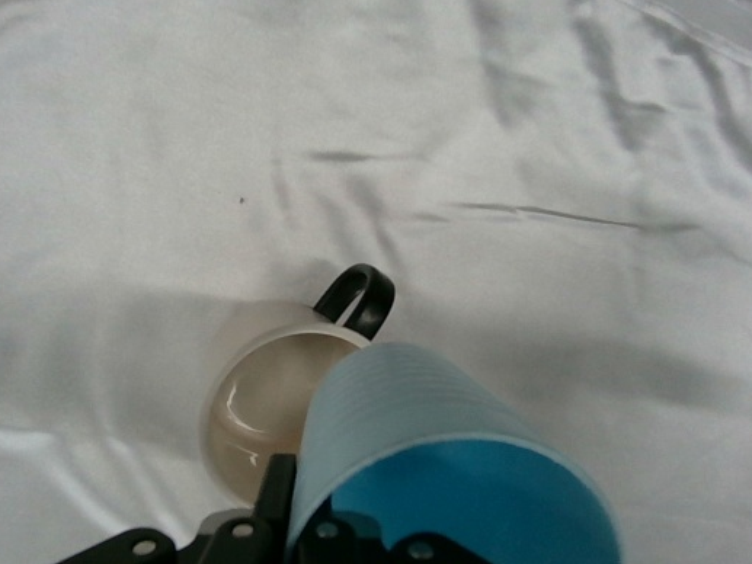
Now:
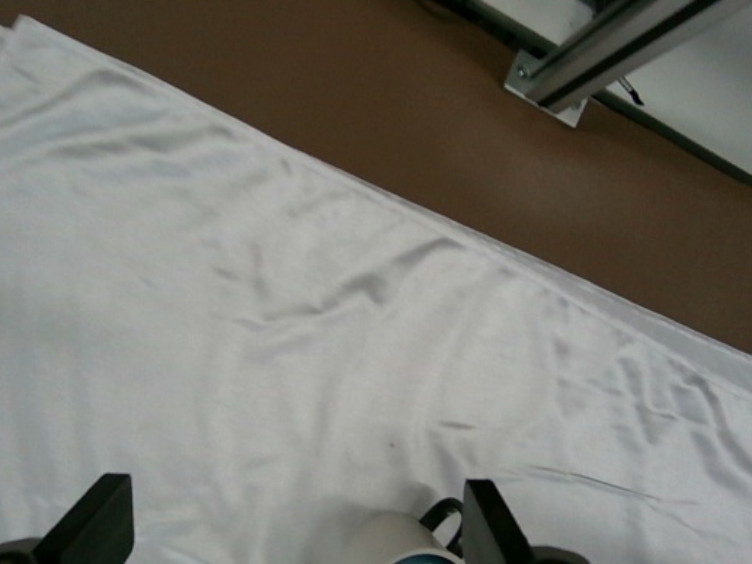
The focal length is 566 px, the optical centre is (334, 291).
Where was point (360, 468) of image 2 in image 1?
[197, 243]
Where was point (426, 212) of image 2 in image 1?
out of view
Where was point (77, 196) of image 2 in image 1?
out of view
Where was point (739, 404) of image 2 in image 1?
[747, 78]
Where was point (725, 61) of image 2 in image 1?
out of view
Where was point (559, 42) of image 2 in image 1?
out of view
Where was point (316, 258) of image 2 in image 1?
out of view
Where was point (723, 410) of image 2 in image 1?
[726, 89]
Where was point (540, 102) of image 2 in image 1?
out of view
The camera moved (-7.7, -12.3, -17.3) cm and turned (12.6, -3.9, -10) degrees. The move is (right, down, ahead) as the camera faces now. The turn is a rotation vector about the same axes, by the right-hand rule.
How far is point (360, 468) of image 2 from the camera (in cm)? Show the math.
In image 1: (197, 243)
Lens distortion: small
Corrected for the turn = (197, 243) rotated by (-12.6, 3.9, 10) degrees = (236, 348)
Disparity in x = 236 − 360 = -124 px
Pixels from centre = 236 − 334 = -98 px
Depth = (focal length × move right − pixels from centre × move ahead) / disparity = (566 × (-7.7) − (-98) × (-17.3)) / (-124) = (-4358.2 − 1695.4) / (-124) = -6053.6 / (-124) = 48.8 cm
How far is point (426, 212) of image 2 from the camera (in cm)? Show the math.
In image 1: out of view, so can't triangulate
Estimated depth ≈ 50.4 cm
